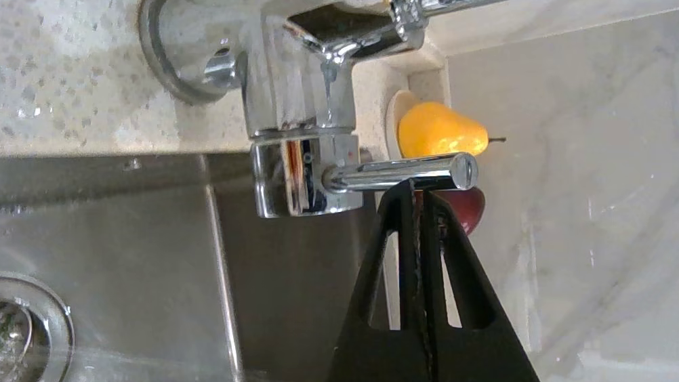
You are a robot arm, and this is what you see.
Query: Next, the distance between the spot at pixel 104,133 and the spot at pixel 608,297.
[A] 52cm
[B] 85cm
Result: [A]
Query: Identify whichever of the spot at pixel 262,28 and the spot at pixel 629,113 lies farther from the camera.
[A] the spot at pixel 262,28
[B] the spot at pixel 629,113
Result: [B]
Query: Judging by depth only, is the spot at pixel 608,297 nearer to the viewer than the spot at pixel 153,117?
[A] Yes
[B] No
Result: [B]
Query: When you look at this photo, can you tell me which of the two, the spot at pixel 104,133 or the spot at pixel 656,166, is positioned farther away from the camera that took it?
[A] the spot at pixel 104,133
[B] the spot at pixel 656,166
Result: [B]
Query: how far apart the spot at pixel 153,117 and the spot at pixel 656,166
[A] 193cm
[B] 49cm
[C] 97cm
[D] 24cm
Result: [B]
Query: Tell me the distance between the camera and the spot at pixel 585,321.
[A] 28cm
[B] 16cm
[C] 49cm
[D] 87cm
Result: [C]
